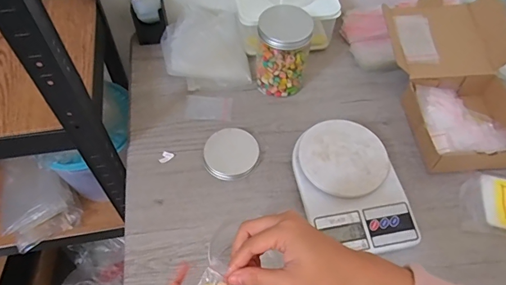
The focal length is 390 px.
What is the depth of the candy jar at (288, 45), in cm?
66.1
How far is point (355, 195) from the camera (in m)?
0.554
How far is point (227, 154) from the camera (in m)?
0.605
